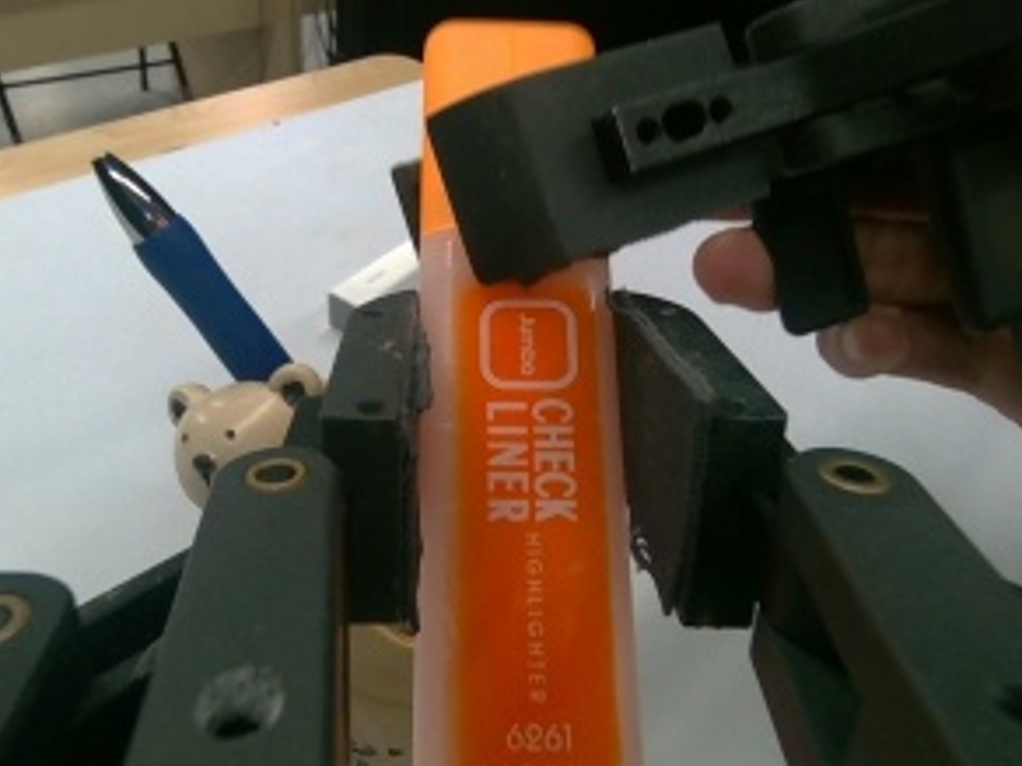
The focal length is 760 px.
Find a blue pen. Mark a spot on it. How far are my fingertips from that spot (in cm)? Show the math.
Where the fingertips would meet: pixel (504, 359), depth ≈ 11.2 cm
Blue pen: pixel (173, 250), depth ≈ 14.1 cm
Ahead = object depth − fingertip depth = 14.1 − 11.2 = 2.9 cm
Right of the fingertips ≈ -5.9 cm
Down from the fingertips ≈ -2.0 cm
Distance = √(ahead² + right² + down²) = √(2.9² + (-5.9)² + (-2.0)²) = 6.9 cm
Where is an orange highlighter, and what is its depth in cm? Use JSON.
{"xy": [523, 694], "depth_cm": 7.7}
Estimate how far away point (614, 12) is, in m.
1.098
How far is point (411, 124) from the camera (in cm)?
49.6
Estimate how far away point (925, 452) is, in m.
0.286
